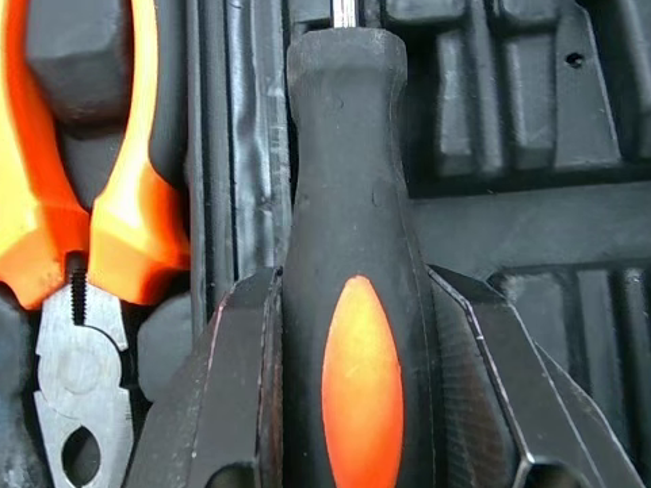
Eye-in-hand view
The image puts pixel (436, 106) at a depth of 4 inches.
Straight-line distance, pixel (60, 195) to pixel (620, 341): 5 inches.
The depth of pixel (573, 188) is 5 inches.
The distance between the camera and pixel (620, 341) comes out to 4 inches.
The image puts pixel (287, 214) at a depth of 4 inches.
The camera is separated from pixel (389, 88) by 4 inches.
For pixel (60, 195) versus pixel (376, 373), closer to the camera is pixel (376, 373).
